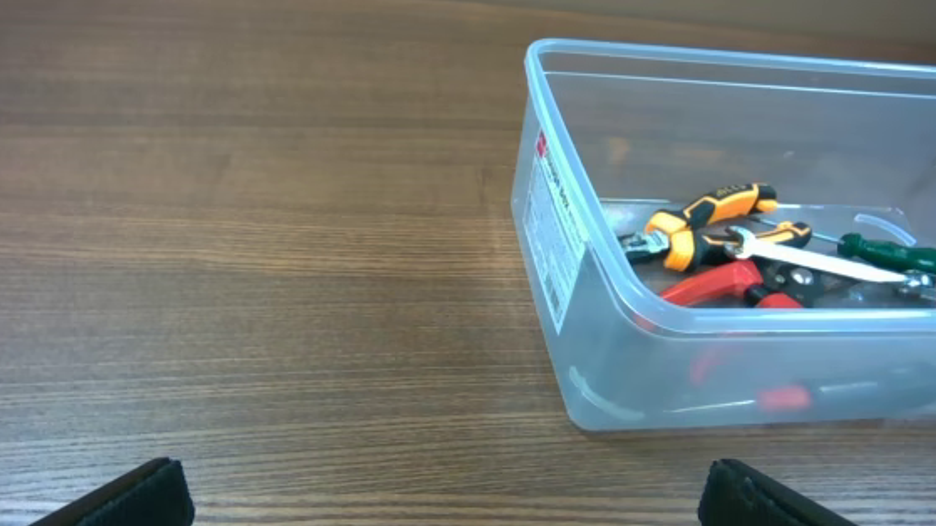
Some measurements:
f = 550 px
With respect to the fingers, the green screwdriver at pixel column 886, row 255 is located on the right.
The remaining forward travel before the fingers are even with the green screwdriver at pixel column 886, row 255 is 0.236 m.
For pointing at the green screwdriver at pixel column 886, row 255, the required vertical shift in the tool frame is down.
